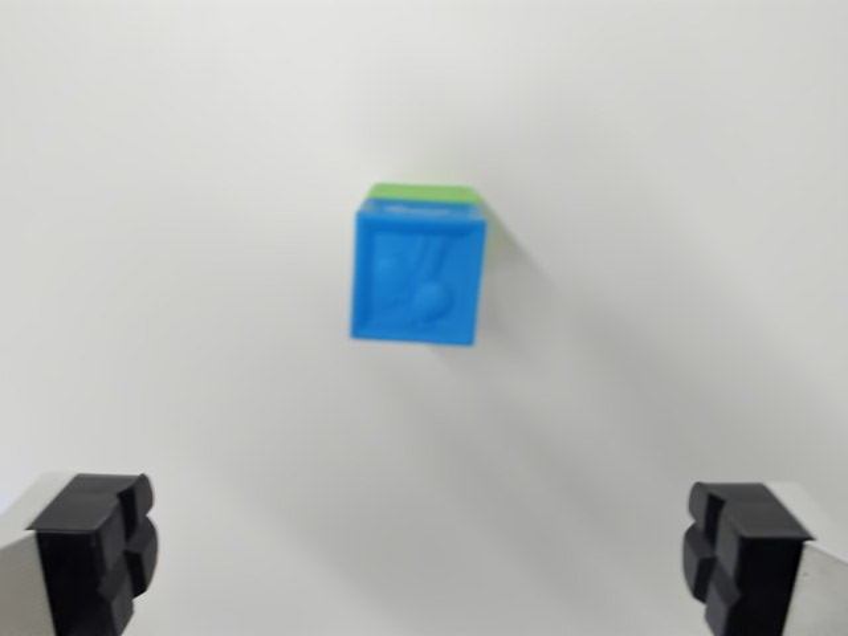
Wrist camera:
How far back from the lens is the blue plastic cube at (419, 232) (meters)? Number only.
0.273
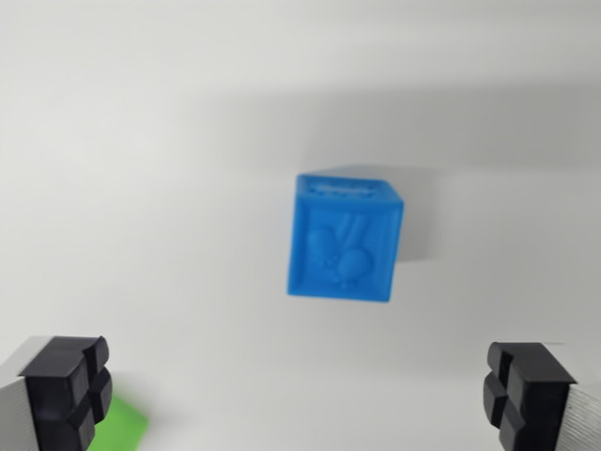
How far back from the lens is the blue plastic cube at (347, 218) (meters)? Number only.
0.236
